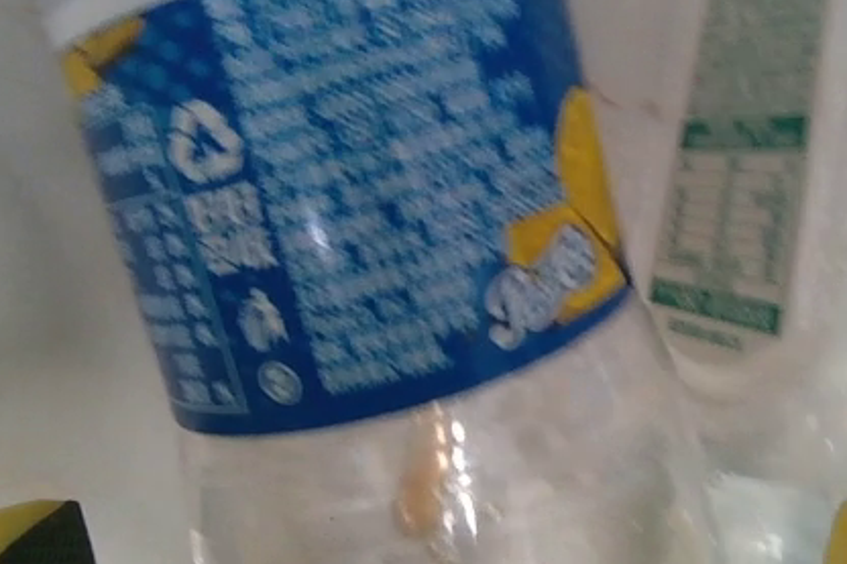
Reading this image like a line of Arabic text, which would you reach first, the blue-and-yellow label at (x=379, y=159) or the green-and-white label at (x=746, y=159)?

the green-and-white label

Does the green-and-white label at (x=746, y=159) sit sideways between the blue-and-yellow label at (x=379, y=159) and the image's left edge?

no

